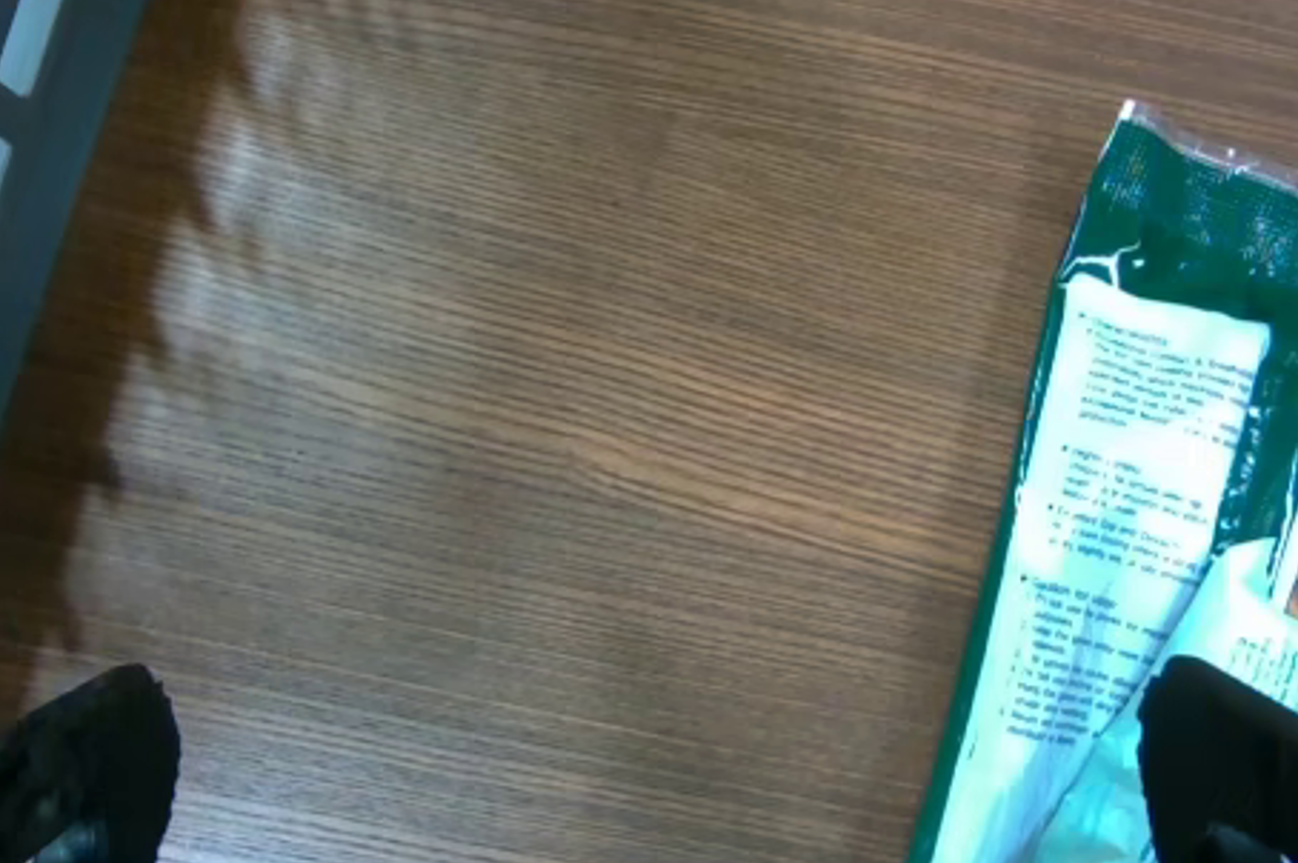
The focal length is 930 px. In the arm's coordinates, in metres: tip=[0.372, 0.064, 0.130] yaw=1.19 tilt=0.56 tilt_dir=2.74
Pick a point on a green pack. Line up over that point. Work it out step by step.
Green pack: pixel (1176, 444)
Going straight down, the gripper lands at: (638, 579)
Gap right in the image ≈ 0.133 m
Gap up in the image ≈ 0.035 m
Image right, in the arm's axes = (cos(yaw), sin(yaw)) = (cos(1.19), sin(1.19)) = (0.372, 0.928)
Image up, in the arm's axes = (-sin(yaw), cos(yaw)) = (-0.928, 0.372)
Move = gap right × image right + gap up × image up = 0.133 × (0.372, 0.928) + 0.035 × (-0.928, 0.372) = (0.017, 0.136) m
Goal = tip + move = (0.372, 0.064) + (0.017, 0.136) = (0.389, 0.200) m
Distance to move = √(0.017² + 0.136²) = 0.137 m
Lined up already (within 0.02 m)? 0.137 ≥ 0.02, so no
